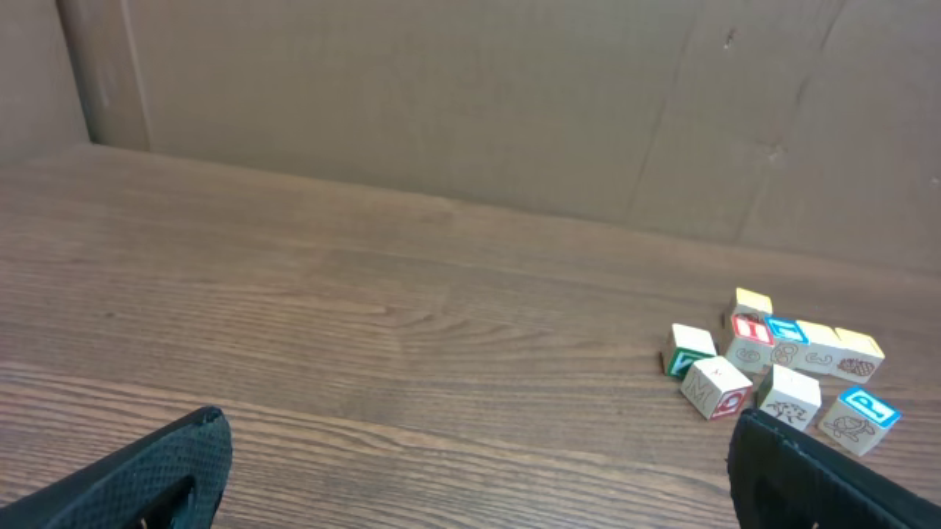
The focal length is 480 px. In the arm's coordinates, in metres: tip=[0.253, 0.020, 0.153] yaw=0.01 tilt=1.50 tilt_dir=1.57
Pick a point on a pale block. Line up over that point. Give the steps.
Pale block: pixel (863, 357)
Spot straight below the gripper: below the image
Offset right in the image ~ 0.345 m
Offset up in the image ~ 0.234 m
Image right, in the arm's axes = (cos(yaw), sin(yaw)) = (cos(0.01), sin(0.01)) = (1.000, 0.010)
Image up, in the arm's axes = (-sin(yaw), cos(yaw)) = (-0.010, 1.000)
Move = offset right * image right + offset up * image up = 0.345 * (1.000, 0.010) + 0.234 * (-0.010, 1.000) = (0.343, 0.237) m
New position = tip + move = (0.253, 0.020) + (0.343, 0.237) = (0.596, 0.257) m
Distance to move = sqrt(0.343**2 + 0.237**2) = 0.417 m
Lined up already (within 0.02 m)? 0.417 >= 0.02, so no
